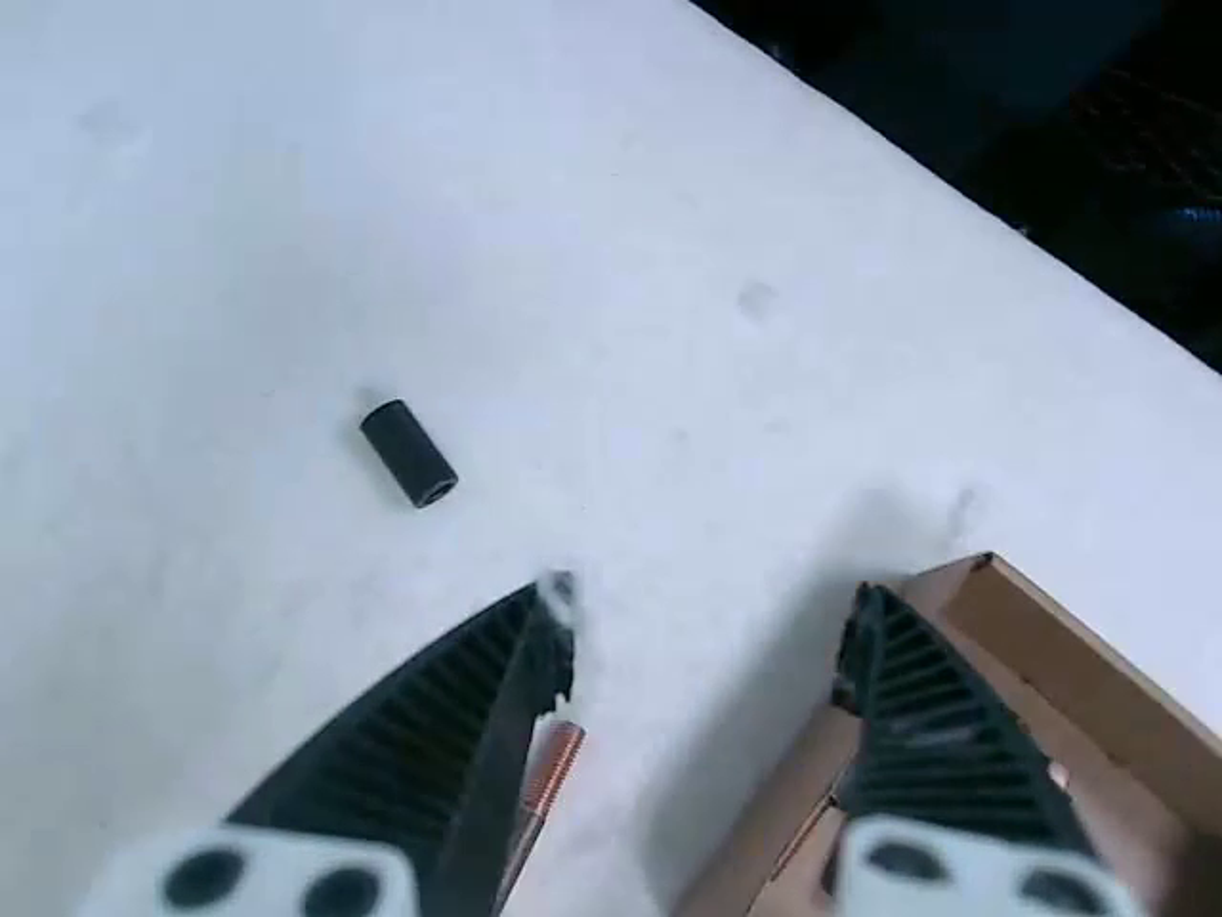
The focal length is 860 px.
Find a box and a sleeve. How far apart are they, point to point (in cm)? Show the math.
Box: pixel (1039, 698), depth ≈ 28.1 cm
Sleeve: pixel (405, 453), depth ≈ 27.1 cm
Difference across the image ≈ 21.8 cm
Depth difference = 28.1 - 27.1 = 1.0 cm
Total distance = sqrt(difference across the image^2 + depth difference^2) = sqrt(21.8^2 + 1.0^2) = 21.8 cm
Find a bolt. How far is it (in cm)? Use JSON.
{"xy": [550, 767], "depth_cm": 26.0}
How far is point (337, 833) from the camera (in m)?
0.081
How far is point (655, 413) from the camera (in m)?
0.294
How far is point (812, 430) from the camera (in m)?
0.298
